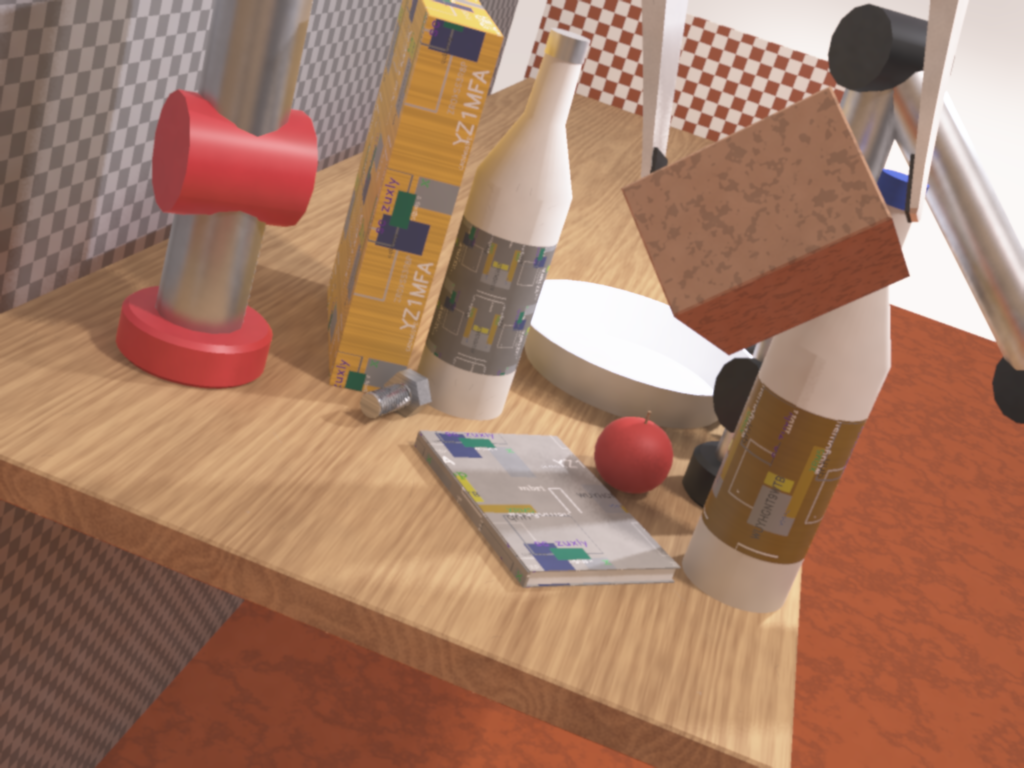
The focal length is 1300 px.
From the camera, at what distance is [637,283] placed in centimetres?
150.4

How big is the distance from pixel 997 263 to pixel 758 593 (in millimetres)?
287

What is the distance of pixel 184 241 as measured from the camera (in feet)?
3.00

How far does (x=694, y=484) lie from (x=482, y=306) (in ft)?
0.70

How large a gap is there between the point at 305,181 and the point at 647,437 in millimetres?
310

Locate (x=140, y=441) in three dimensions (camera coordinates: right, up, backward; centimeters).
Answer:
(-24.1, -3.7, -84.3)

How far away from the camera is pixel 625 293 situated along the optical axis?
130.2cm

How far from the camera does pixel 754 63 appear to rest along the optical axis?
2.48 meters

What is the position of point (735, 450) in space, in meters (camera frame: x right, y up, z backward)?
(0.149, -0.044, -0.863)

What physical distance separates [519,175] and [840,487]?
8.848ft

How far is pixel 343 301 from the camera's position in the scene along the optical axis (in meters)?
1.03

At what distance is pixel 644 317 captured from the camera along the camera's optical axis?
1300 mm

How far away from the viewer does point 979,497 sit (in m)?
3.71

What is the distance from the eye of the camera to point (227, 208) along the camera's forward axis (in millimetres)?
899

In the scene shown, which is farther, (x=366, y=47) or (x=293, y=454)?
(x=366, y=47)

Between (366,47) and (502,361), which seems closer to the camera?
(502,361)

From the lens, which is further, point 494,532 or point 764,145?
point 494,532

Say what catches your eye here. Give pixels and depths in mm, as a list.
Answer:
- bottle (793, 444): 831 mm
- box (768, 226): 405 mm
